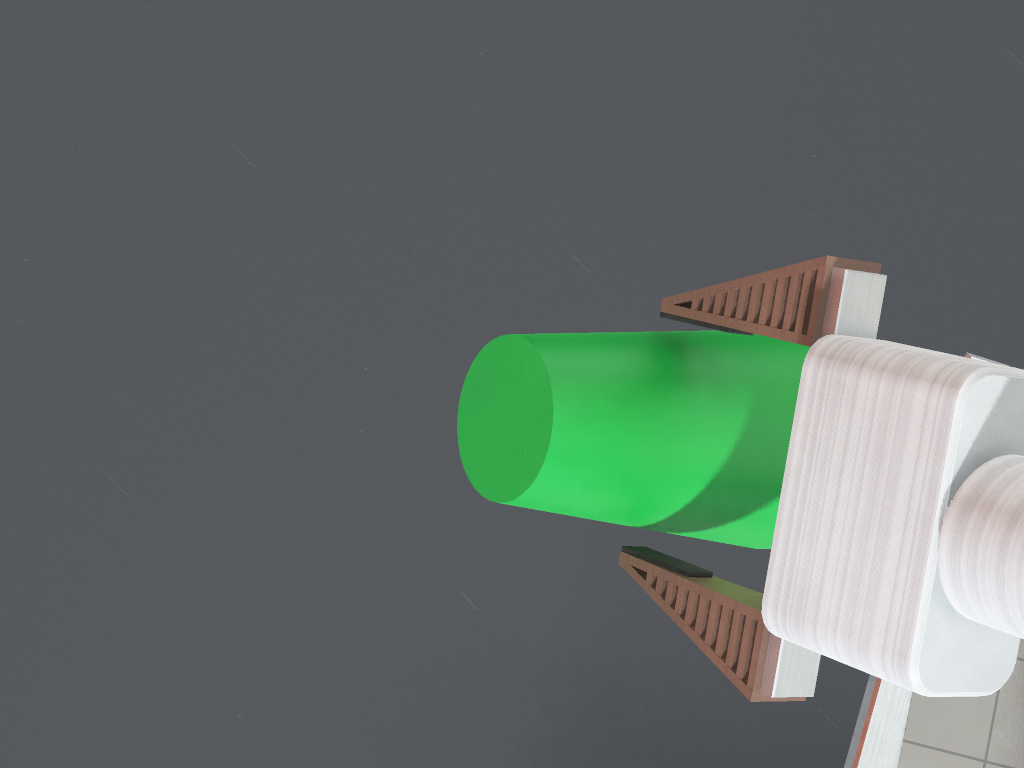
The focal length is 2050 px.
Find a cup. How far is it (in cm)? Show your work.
Pixel: (635, 428)
Endpoints: (608, 522), (642, 332)
Size in the image = √((642 - 608)² + (522 - 332)²) = 193 px
Actual size ≈ 5.9 cm
Depth = focal length × actual size / size in the image = 2050 × 5.9 / 193 = 62.7 cm
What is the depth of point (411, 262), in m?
1.694
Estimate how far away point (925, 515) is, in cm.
51.5
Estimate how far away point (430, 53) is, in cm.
174.6
